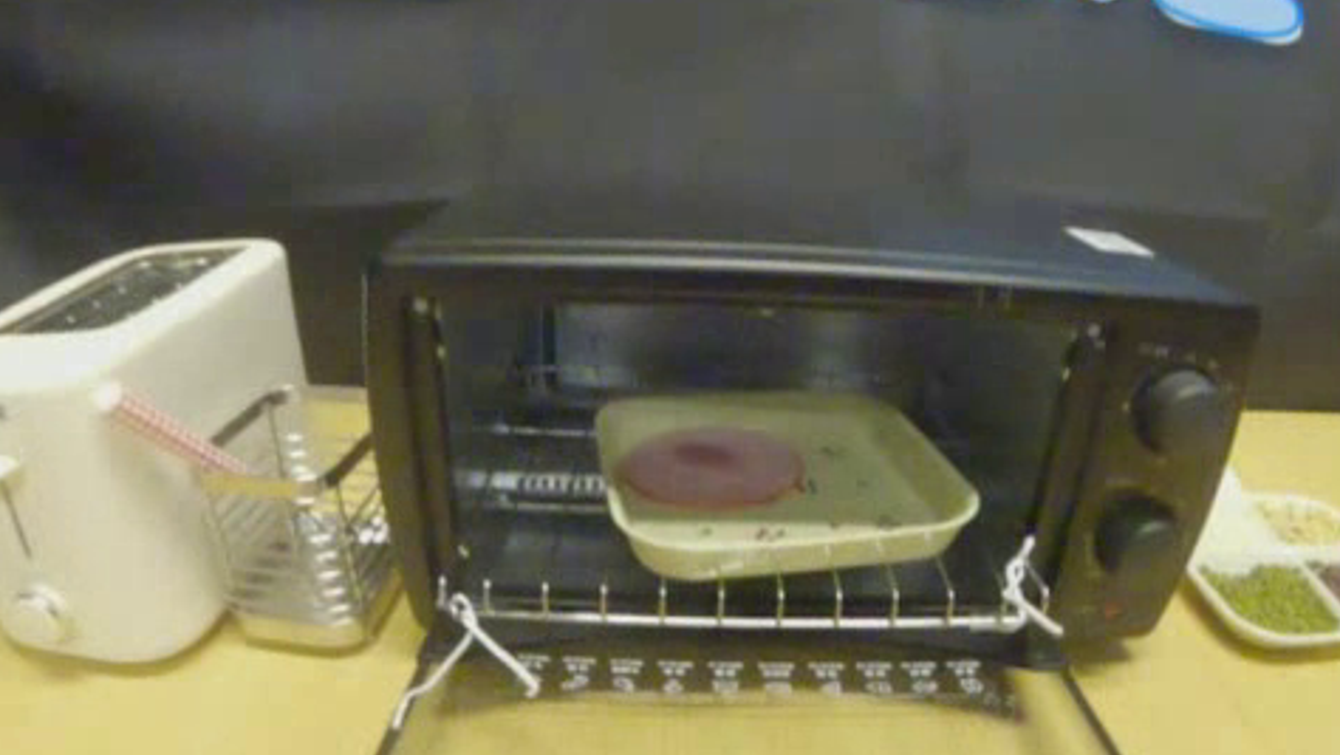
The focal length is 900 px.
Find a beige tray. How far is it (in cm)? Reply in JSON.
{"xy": [869, 490], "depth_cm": 40.1}
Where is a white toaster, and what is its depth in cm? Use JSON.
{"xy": [106, 448], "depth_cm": 32.3}
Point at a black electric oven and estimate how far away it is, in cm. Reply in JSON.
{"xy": [1123, 349], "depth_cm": 31.5}
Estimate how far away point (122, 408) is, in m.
0.318
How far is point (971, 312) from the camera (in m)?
0.308
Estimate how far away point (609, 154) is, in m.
0.593
